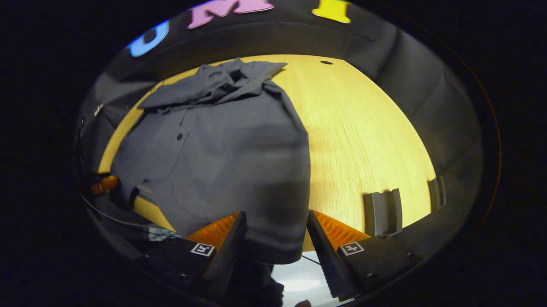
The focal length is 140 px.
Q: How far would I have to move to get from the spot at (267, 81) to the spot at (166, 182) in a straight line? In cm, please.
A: 30.5cm
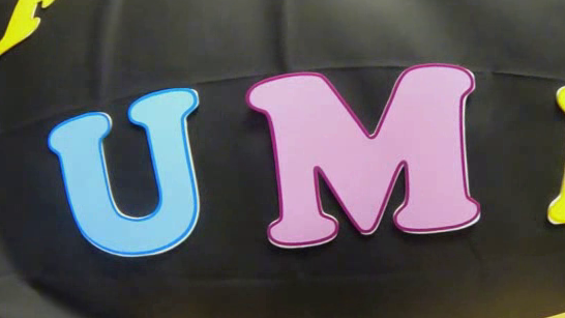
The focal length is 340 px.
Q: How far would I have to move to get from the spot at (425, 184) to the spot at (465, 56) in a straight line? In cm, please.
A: 25.7cm
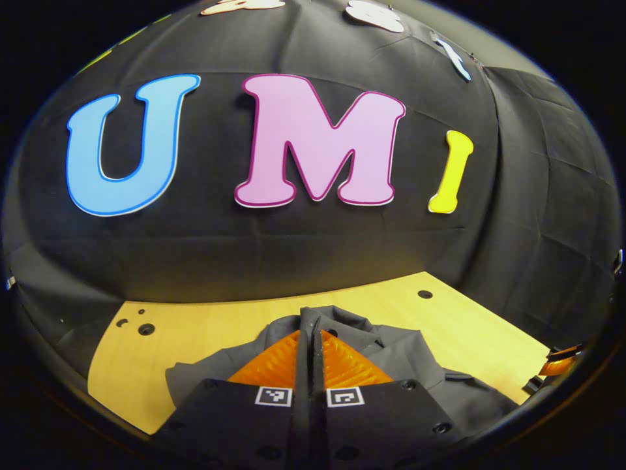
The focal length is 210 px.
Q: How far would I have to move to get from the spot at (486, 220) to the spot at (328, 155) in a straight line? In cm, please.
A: 71.5cm
